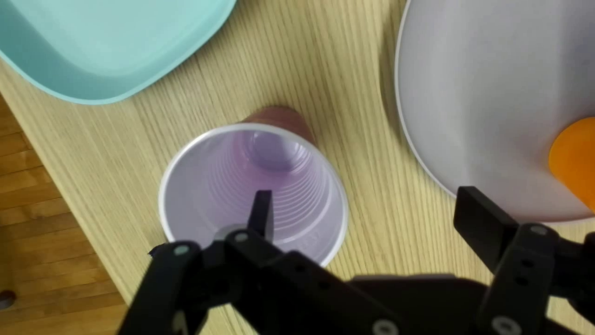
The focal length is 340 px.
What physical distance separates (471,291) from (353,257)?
23.0 cm

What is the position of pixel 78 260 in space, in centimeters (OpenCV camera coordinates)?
(-82.7, 34.6, 127.8)

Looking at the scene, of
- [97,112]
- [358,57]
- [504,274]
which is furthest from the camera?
[97,112]

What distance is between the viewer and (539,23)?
0.779ft

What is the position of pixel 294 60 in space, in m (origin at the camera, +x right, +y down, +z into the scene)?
(-0.004, -0.080, 0.253)

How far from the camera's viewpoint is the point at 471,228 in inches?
5.70

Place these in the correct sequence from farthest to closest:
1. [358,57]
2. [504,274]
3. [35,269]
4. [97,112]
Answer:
[35,269] → [97,112] → [358,57] → [504,274]

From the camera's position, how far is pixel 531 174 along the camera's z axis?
0.275 m

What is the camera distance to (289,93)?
0.262m

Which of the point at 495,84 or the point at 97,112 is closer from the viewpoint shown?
the point at 495,84

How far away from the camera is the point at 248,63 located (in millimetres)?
255

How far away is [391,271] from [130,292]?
0.259 m

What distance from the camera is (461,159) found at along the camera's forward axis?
10.74 inches

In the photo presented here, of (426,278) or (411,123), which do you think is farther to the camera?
(411,123)

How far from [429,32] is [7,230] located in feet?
5.124

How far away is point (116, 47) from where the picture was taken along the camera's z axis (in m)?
0.253

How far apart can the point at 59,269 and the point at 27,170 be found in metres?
0.409

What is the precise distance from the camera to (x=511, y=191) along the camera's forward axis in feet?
0.923

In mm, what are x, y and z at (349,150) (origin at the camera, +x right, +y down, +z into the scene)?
(40, -14, 277)

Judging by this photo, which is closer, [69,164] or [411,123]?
[411,123]

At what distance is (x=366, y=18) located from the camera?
0.791ft

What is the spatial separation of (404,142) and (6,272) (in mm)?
1674
